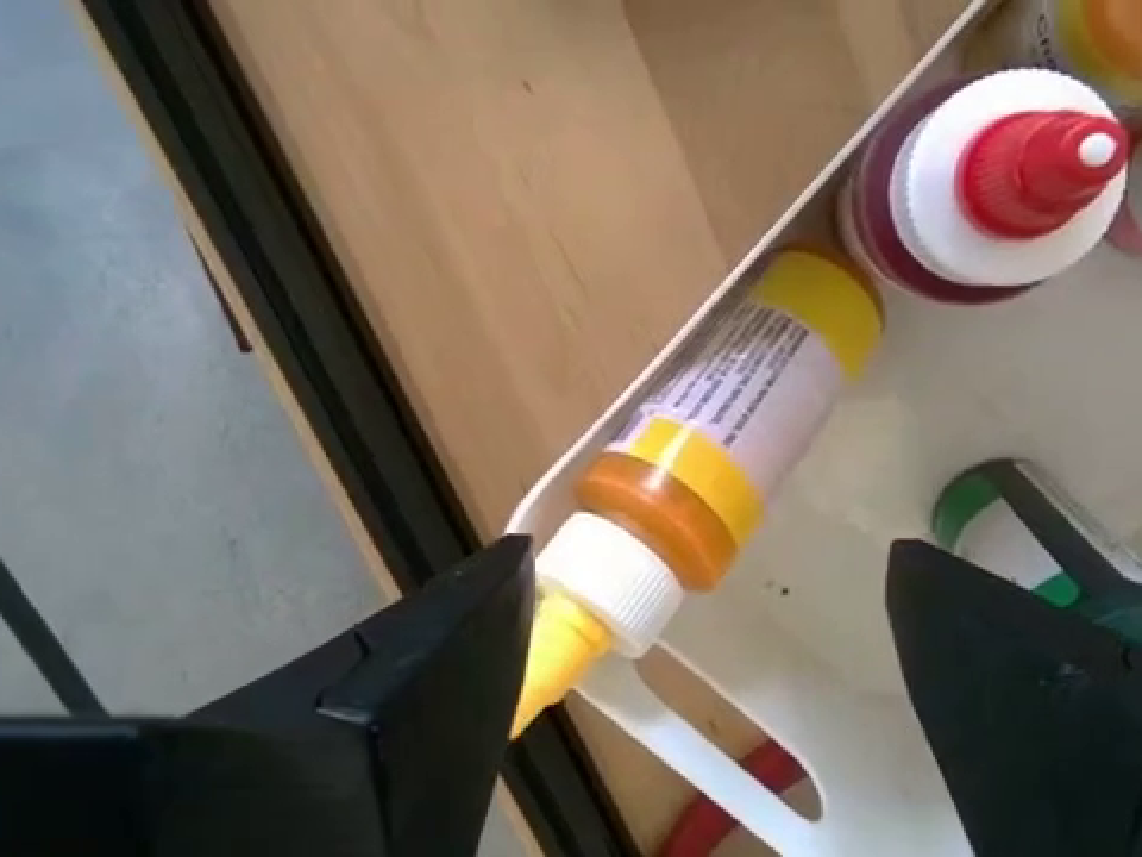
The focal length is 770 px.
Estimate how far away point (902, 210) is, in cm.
10.6
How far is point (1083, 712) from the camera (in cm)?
6.5
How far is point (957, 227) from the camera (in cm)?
10.1
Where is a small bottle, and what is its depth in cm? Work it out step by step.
Pixel: (681, 479)
Edges: (612, 442), (738, 548)
Size in the image = sqrt((738 - 612)**2 + (548 - 442)**2) = 165 px
Actual size ~ 3.1 cm
Distance from the camera = focal length * actual size / size in the image = 770 * 3.1 / 165 = 14.5 cm
